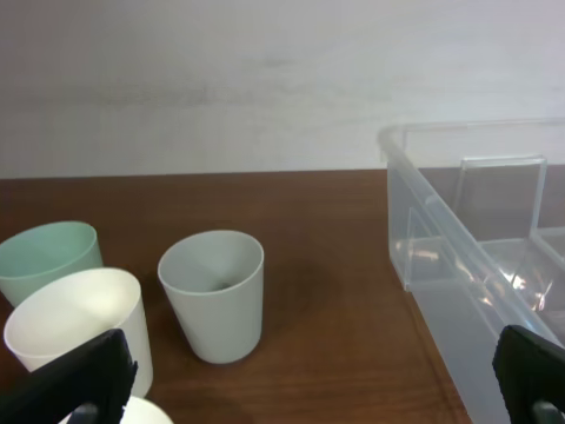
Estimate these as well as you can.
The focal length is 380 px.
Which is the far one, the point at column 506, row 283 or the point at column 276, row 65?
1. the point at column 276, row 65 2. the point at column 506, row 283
1. the point at column 276, row 65
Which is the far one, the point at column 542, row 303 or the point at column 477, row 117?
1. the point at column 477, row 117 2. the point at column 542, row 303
1. the point at column 477, row 117
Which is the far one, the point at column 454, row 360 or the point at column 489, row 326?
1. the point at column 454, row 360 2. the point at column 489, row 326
1. the point at column 454, row 360
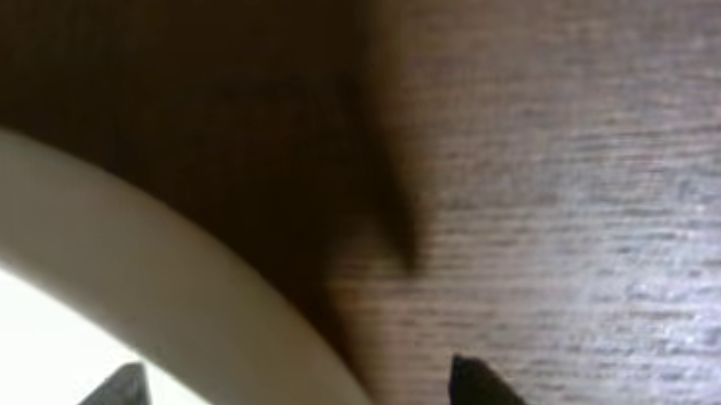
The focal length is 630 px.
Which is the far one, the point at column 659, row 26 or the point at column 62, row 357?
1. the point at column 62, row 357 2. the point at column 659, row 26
1. the point at column 62, row 357
